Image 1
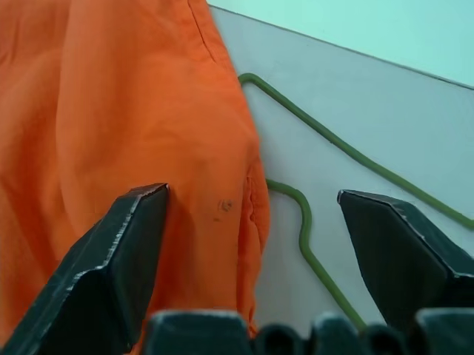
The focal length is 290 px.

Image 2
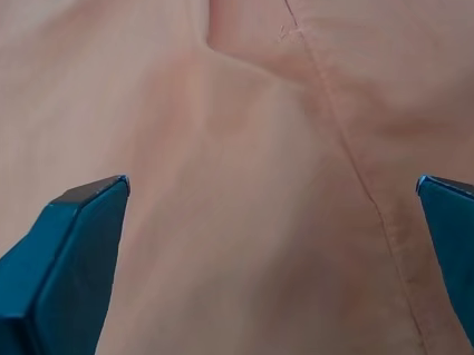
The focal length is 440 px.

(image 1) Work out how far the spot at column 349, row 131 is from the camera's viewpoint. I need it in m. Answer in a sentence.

The spot at column 349, row 131 has a depth from the camera of 0.136 m.

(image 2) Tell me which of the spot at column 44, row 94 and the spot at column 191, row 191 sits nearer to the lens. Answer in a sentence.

In the depth comparison of the spot at column 44, row 94 and the spot at column 191, row 191, the closer one is the spot at column 191, row 191.

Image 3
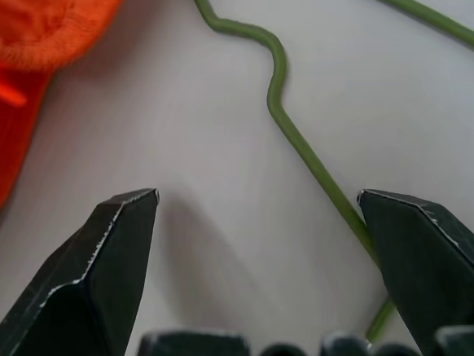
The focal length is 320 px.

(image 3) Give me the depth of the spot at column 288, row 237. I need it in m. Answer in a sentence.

Measured from the camera, the spot at column 288, row 237 is 0.111 m away.

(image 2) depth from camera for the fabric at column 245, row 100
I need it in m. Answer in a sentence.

The distance between the camera and the fabric at column 245, row 100 comes out to 0.134 m.

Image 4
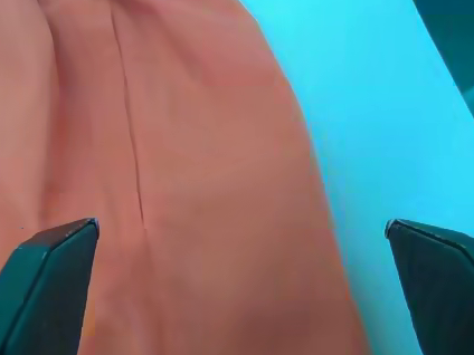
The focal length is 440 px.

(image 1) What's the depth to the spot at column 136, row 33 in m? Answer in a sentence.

The spot at column 136, row 33 is at a depth of 0.125 m.

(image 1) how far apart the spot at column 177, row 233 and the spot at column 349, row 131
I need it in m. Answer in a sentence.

The distance of the spot at column 177, row 233 from the spot at column 349, row 131 is about 0.093 m.

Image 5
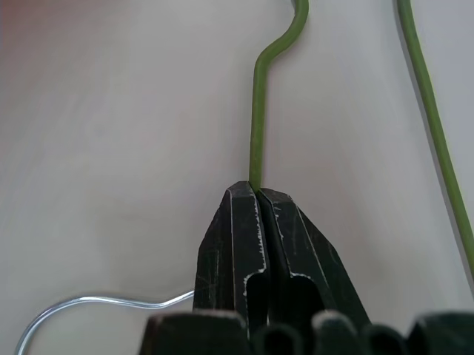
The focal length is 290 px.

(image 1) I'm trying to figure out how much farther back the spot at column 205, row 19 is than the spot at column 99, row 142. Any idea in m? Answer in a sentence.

Along the optical axis, the spot at column 205, row 19 lies beyond the spot at column 99, row 142 by 0.039 m.

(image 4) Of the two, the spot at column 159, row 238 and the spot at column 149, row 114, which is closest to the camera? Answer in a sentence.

Measured from the camera, the closer of the spot at column 159, row 238 and the spot at column 149, row 114 is the spot at column 159, row 238.

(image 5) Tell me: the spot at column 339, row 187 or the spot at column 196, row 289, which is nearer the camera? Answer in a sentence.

Comparing how far the spot at column 339, row 187 and the spot at column 196, row 289 are from the camera, the nearer is the spot at column 196, row 289.

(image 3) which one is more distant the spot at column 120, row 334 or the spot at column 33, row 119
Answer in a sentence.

Seen from the camera, of the spot at column 120, row 334 and the spot at column 33, row 119 the further one is the spot at column 33, row 119.

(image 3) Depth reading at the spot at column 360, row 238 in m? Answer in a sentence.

The distance between the lens and the spot at column 360, row 238 is 0.103 m.

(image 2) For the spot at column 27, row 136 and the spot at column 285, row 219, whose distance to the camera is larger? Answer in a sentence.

Between the spot at column 27, row 136 and the spot at column 285, row 219, the greater distance from the camera belongs to the spot at column 27, row 136.

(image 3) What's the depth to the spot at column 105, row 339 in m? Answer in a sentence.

The distance between the lens and the spot at column 105, row 339 is 0.063 m.

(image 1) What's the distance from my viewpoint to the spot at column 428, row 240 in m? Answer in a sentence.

The distance between the camera and the spot at column 428, row 240 comes out to 0.063 m.

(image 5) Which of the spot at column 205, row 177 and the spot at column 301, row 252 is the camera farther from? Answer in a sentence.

Of the spot at column 205, row 177 and the spot at column 301, row 252, the more remote from the camera is the spot at column 205, row 177.

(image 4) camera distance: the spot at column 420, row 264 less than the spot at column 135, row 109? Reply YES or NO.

YES

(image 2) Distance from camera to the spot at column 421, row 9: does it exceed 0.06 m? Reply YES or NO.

YES

